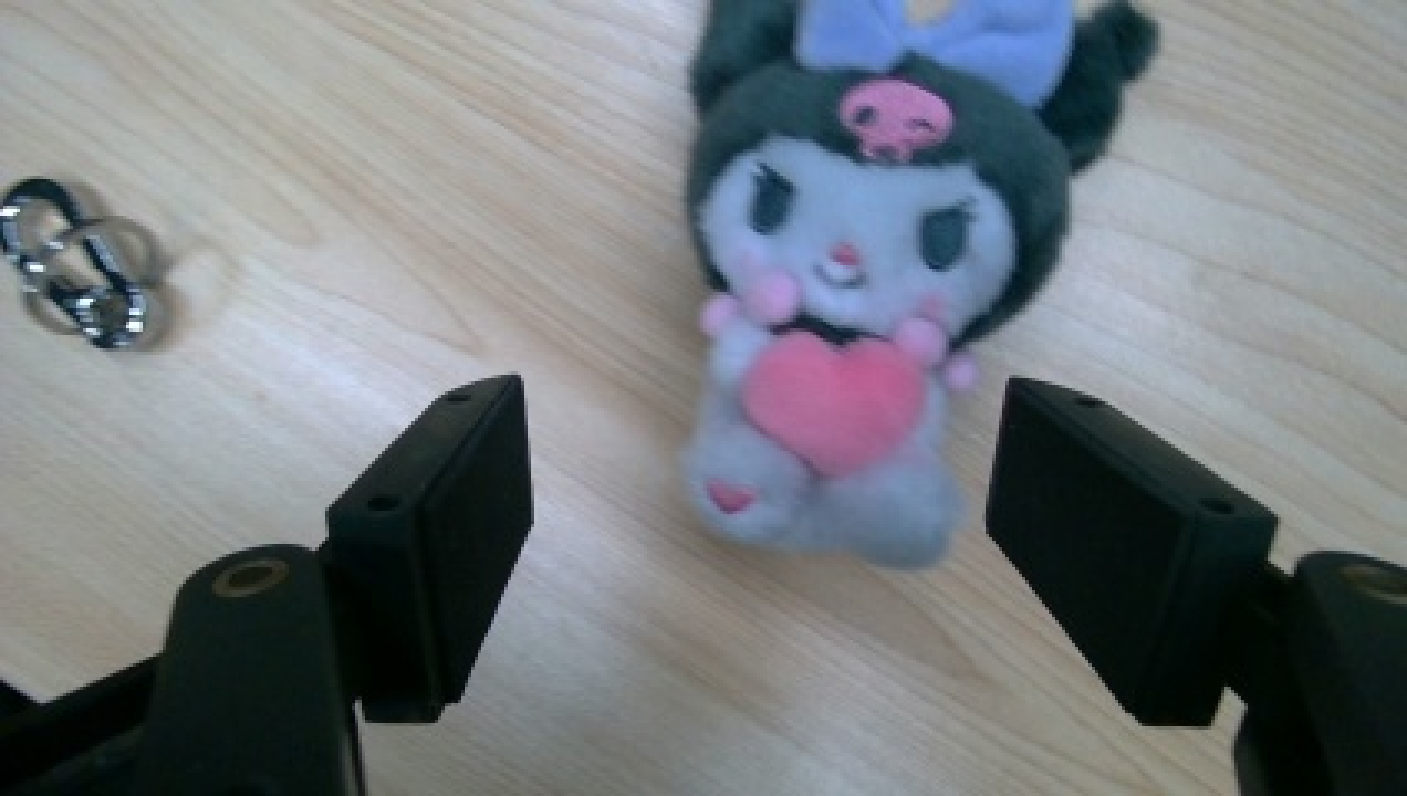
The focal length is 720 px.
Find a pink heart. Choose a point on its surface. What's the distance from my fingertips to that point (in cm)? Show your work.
Where the fingertips would meet: at (759, 439), depth ≈ 11.2 cm
Pink heart: at (831, 399), depth ≈ 12.4 cm
Forward = object depth - fingertip depth = 12.4 - 11.2 = 1.2 cm
Right of the fingertips ≈ 1.3 cm
Down from the fingertips ≈ -0.6 cm
Distance = √(forward² + right² + down²) = √(1.2² + 1.3² + (-0.6)²) = 1.9 cm
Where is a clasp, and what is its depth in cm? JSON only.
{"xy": [81, 263], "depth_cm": 17.7}
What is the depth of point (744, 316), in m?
0.136
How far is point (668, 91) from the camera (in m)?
0.174
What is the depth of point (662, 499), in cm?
17.5
